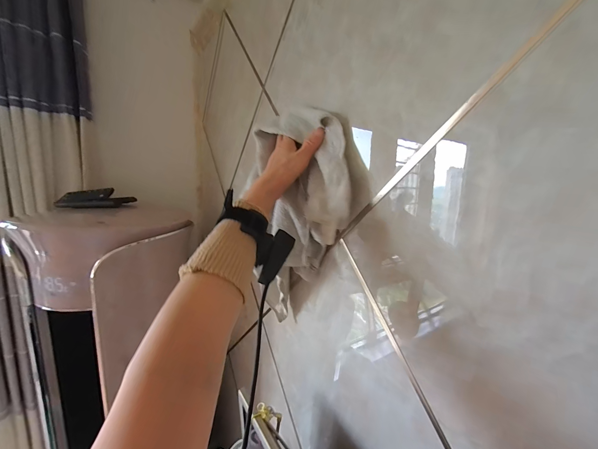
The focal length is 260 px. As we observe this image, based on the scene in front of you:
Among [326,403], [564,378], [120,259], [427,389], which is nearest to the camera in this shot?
[564,378]

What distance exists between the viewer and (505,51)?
21.4 cm

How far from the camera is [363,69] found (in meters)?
0.343

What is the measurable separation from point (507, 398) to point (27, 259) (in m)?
0.854

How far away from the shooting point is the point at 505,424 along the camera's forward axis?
226mm

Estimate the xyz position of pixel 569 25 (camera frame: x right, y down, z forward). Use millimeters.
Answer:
(187, -137, 181)

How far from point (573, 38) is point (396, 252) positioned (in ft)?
0.722

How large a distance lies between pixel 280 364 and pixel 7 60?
3.505 ft

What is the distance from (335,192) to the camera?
34.9 cm

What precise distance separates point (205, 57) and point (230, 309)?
3.072 ft

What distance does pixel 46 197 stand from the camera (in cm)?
76.8

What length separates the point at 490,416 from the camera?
0.235m

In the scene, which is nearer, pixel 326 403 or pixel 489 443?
pixel 489 443

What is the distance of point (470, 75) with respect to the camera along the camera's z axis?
237 mm

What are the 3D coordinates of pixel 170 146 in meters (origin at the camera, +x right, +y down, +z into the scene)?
(-0.800, -0.488, 1.637)

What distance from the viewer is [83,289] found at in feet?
1.843

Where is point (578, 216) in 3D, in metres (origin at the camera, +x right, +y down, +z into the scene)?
(0.197, -0.005, 0.185)

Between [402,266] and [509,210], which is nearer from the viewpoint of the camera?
[509,210]

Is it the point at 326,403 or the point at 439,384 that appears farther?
the point at 326,403

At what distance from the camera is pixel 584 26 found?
176mm

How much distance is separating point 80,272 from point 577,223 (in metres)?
0.757

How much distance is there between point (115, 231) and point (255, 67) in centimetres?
47.4

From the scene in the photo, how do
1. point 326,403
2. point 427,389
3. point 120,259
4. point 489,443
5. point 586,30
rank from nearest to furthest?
point 586,30
point 489,443
point 427,389
point 326,403
point 120,259
